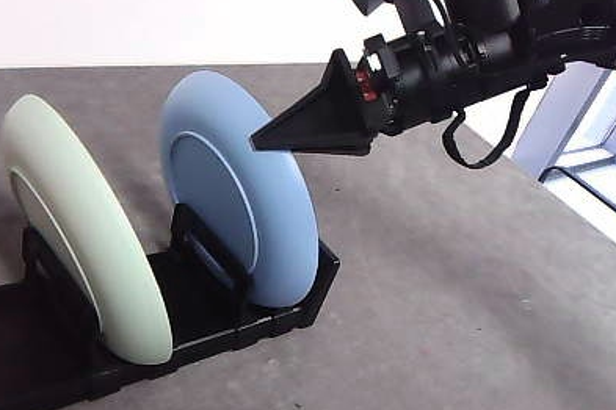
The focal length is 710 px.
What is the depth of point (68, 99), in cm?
80.3
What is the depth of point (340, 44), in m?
1.155
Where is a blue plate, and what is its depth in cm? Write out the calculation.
Location: (245, 191)
Edges: (171, 92), (313, 279)
Apparent size = √((313 - 171)² + (279 - 92)²) = 235 px
Real size ≈ 18.0 cm
Distance from the camera = focal length × real size / apparent size = 710 × 18.0 / 235 = 54.4 cm
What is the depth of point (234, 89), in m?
0.508
